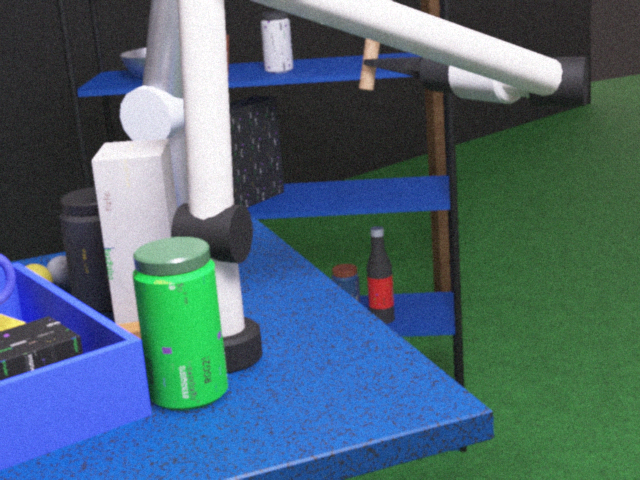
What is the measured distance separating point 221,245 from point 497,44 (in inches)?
15.69

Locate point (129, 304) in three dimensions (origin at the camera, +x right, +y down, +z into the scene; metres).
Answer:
(-0.205, 0.069, 1.194)

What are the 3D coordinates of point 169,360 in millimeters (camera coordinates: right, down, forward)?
(-136, 109, 1004)

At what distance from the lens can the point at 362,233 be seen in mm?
4293

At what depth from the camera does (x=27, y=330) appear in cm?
104.2

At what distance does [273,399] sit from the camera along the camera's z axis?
3.393 feet

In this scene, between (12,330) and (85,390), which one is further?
(12,330)

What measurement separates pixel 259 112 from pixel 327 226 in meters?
1.878

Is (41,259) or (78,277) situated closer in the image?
(78,277)

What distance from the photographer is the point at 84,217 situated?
4.057 ft

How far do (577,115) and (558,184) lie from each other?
1.305 meters

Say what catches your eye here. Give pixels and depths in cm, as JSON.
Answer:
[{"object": "cylinder", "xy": [369, 70], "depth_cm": 153.1}]

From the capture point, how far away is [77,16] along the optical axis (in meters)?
4.022

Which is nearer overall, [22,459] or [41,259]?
[22,459]

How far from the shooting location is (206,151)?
1.046m

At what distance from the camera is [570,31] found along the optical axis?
19.392ft

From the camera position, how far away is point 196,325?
998 mm

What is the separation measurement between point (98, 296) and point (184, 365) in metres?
0.291
